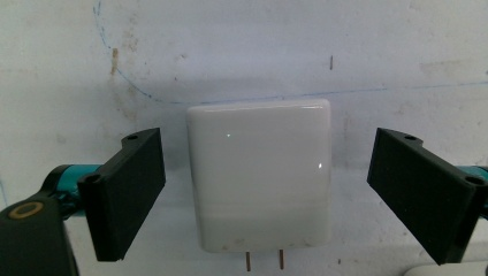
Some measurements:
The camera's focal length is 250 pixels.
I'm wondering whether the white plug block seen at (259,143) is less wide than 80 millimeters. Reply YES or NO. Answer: YES.
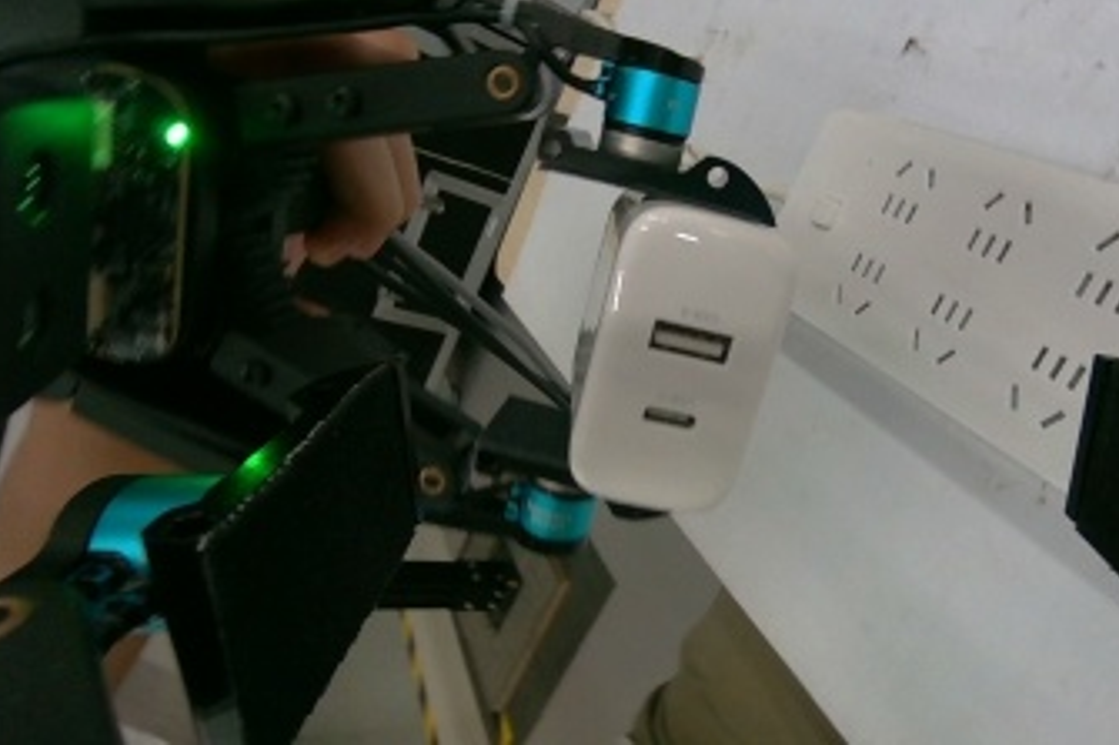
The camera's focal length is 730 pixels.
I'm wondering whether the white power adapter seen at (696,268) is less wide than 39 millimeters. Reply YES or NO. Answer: YES.
